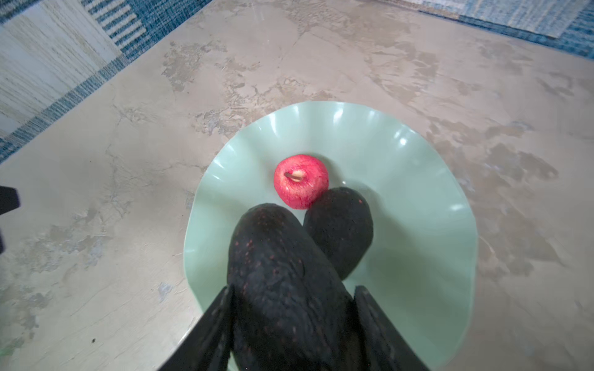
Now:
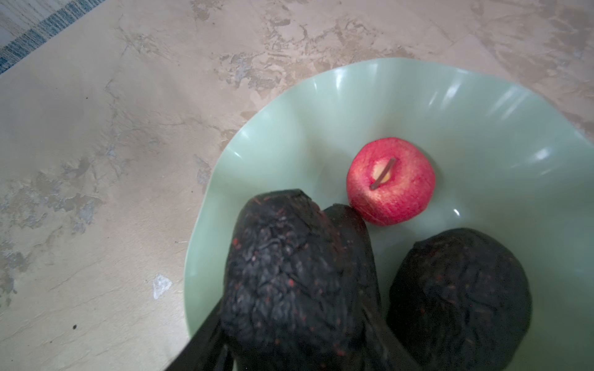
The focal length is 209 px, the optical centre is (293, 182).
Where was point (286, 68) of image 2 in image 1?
[244, 116]
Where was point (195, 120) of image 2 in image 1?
[180, 163]
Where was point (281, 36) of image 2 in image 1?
[239, 94]
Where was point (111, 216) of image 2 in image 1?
[118, 247]
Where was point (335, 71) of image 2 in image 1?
[271, 114]
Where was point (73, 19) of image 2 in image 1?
[72, 103]
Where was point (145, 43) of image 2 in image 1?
[135, 113]
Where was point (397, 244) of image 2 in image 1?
hidden
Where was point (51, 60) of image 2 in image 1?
[56, 137]
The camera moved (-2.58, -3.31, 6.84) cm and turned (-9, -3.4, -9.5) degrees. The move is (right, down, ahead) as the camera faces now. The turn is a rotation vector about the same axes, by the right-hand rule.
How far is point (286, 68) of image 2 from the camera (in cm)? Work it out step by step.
In image 1: (244, 116)
Lens distortion: small, but non-square pixels can throw off triangulation
Depth by eye ≈ 22.7 cm
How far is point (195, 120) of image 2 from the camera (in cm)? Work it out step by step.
In image 1: (180, 163)
Lens distortion: small
Without the rotation = (180, 163) rotated by (9, 3.4, 9.5) degrees = (199, 113)
Disparity in y = 113 - 120 = -7 px, too small to triangulate
Depth by eye ≈ 22.2 cm
